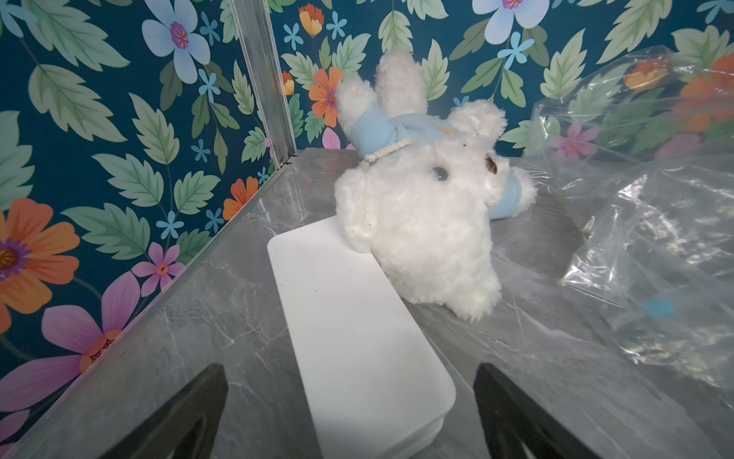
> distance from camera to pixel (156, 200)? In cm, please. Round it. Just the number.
30
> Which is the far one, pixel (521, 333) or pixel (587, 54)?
pixel (587, 54)
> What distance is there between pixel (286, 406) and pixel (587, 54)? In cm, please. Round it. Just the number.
49
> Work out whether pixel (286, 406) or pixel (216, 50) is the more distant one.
pixel (216, 50)
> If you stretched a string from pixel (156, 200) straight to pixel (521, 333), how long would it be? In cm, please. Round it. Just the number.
39
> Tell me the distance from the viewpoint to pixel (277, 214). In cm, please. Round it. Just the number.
34
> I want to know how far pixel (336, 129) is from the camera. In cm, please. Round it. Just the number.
47
